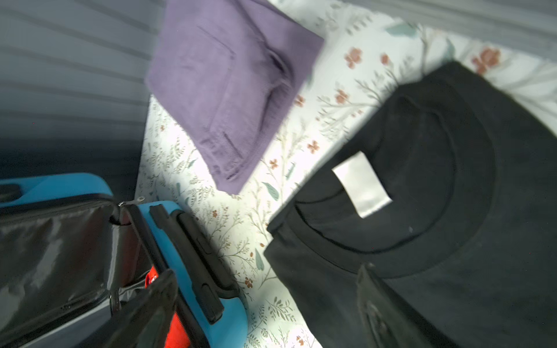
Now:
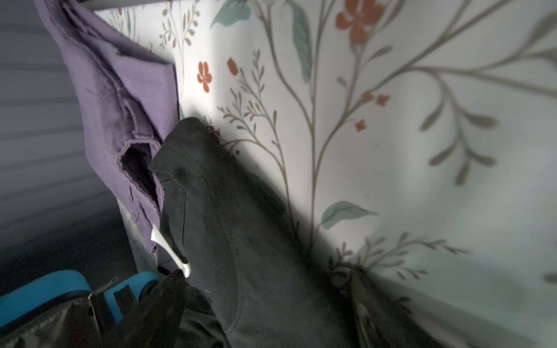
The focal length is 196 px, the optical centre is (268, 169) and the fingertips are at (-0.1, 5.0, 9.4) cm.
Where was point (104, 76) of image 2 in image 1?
[249, 26]
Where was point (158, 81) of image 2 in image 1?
[314, 48]
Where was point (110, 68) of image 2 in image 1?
[250, 22]
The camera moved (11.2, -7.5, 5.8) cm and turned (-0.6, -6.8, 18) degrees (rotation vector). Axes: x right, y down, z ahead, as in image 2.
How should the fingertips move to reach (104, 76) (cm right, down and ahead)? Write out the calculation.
Match in image 1: (249, 26)
Lens distortion: small
Without the rotation = (249, 26) rotated by (0.6, 6.8, -18) degrees = (229, 35)
Disparity in x = 229 − 104 = 125 px
Pixels from centre = 229 − 268 = -39 px
Depth = (focal length × move right − pixels from centre × move ahead) / disparity = (196 × 11.2 − (-39) × 5.8) / 125 = (2195.2 − (-226.2)) / 125 = 2421.4 / 125 = 19.4 cm
Right of the camera ≈ -16.3 cm
Down from the camera ≈ -8.7 cm
Offset = (right, down, depth) − fingertips = (-16.3, -8.7, 19.4) − (-0.1, 5.0, 9.4) = (-16.2, -13.7, 10.0) cm
Between the fingers? no
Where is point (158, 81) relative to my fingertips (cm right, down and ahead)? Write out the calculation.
Match in image 1: (314, 48)
Lens distortion: small
Without the rotation = (314, 48) rotated by (0.6, 6.8, -18) degrees = (297, 30)
Disparity in x = 297 − 158 = 139 px
Pixels from centre = 297 − 268 = 29 px
Depth = (focal length × move right − pixels from centre × move ahead) / disparity = (196 × 11.2 − 29 × 5.8) / 139 = (2195.2 − 168.2) / 139 = 2027 / 139 = 14.6 cm
Right of the camera ≈ -8.2 cm
Down from the camera ≈ -6.2 cm
Offset = (right, down, depth) − fingertips = (-8.2, -6.2, 14.6) − (-0.1, 5.0, 9.4) = (-8.1, -11.2, 5.2) cm
Between the fingers? no
